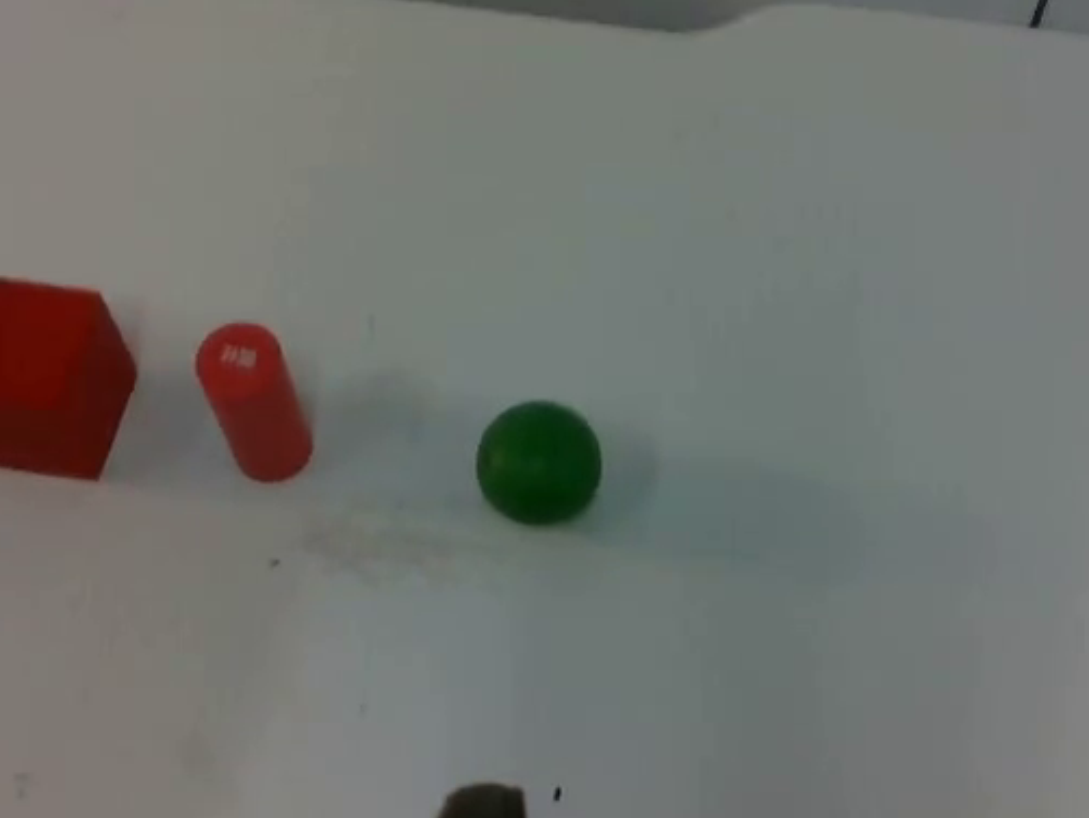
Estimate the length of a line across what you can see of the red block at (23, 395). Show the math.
Actual size: about 6.7 cm
Edges: (12, 466), (41, 284)
Size in the image = sqrt((41 - 12)^2 + (466 - 284)^2) = 184 px
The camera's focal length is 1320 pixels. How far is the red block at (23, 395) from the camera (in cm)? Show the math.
Depth = focal length * actual size / size in the image = 1320 * 6.7 / 184 = 48.1 cm
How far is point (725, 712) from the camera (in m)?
0.45
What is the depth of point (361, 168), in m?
0.56
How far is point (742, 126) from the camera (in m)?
0.58
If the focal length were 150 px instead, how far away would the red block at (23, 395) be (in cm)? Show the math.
Depth = focal length * actual size / size in the image = 150 * 6.7 / 184 = 5.5 cm
